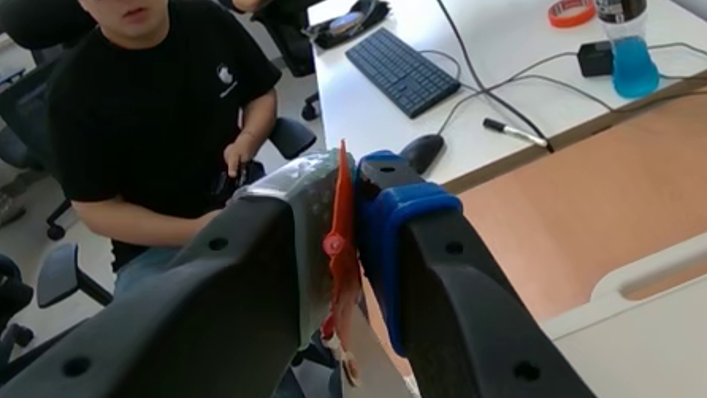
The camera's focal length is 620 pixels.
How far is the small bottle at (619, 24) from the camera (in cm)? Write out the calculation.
Real span ≈ 5.6 cm
Endpoints: (604, 27), (643, 21)
Span in pixels = √((643 − 604)² + (27 − 21)²) = 39 px
Distance from the camera = focal length × real span ÷ span in pixels = 620 × 5.6 ÷ 39 = 89.0 cm
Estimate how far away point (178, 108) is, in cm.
126.5
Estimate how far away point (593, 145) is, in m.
0.922
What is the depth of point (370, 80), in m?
1.312
